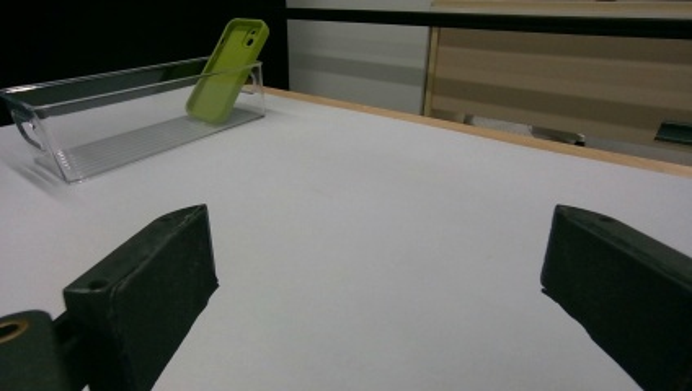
distance from camera to the spot at pixel (461,155)? Answer in m.
Answer: approximately 0.384 m
What depth would a depth sensor at the camera report for the spot at pixel (340,77)? Answer in m.
Answer: approximately 1.725 m
I'd like to know how much farther the spot at pixel (607,39) is than the spot at pixel (640,224) from where the camera is. Answer in m.
Answer: approximately 0.861 m
Checking: how far is the spot at pixel (607,39) from the spot at pixel (454,237)? Answer in m.
Answer: approximately 1.275 m
